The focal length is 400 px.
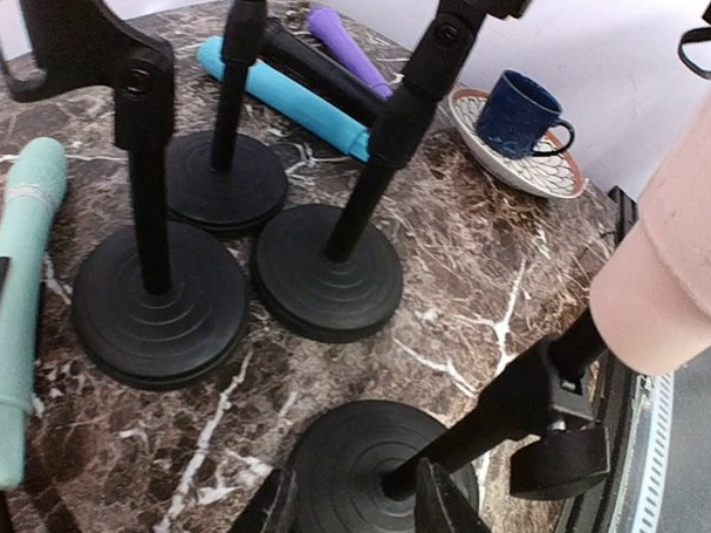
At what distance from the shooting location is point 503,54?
596 mm

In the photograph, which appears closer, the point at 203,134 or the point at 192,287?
the point at 192,287

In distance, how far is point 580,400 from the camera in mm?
85

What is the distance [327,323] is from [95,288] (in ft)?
0.466

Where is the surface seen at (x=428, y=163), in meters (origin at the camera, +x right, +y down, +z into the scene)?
(0.077, -0.109, 0.412)

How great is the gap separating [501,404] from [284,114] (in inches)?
13.65

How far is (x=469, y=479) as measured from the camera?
20.8 cm

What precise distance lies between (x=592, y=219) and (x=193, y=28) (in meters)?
0.598

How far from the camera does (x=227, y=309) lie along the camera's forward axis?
0.224 m

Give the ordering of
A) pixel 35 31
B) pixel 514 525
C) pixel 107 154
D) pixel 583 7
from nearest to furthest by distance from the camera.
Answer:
pixel 35 31, pixel 514 525, pixel 107 154, pixel 583 7

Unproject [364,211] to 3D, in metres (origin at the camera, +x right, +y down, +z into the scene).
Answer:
(0.005, -0.032, 0.229)

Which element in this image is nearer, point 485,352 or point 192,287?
point 192,287

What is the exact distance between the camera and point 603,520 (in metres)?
0.229

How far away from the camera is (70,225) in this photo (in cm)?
23.2

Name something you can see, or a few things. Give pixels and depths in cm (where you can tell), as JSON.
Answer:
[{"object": "blue cup", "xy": [519, 109], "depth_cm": 41.3}, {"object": "teal microphone", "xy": [19, 305], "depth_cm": 14.9}, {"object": "patterned plate", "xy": [504, 164]}]

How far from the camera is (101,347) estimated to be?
184mm

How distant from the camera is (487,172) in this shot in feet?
1.469

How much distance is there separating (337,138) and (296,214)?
111 millimetres
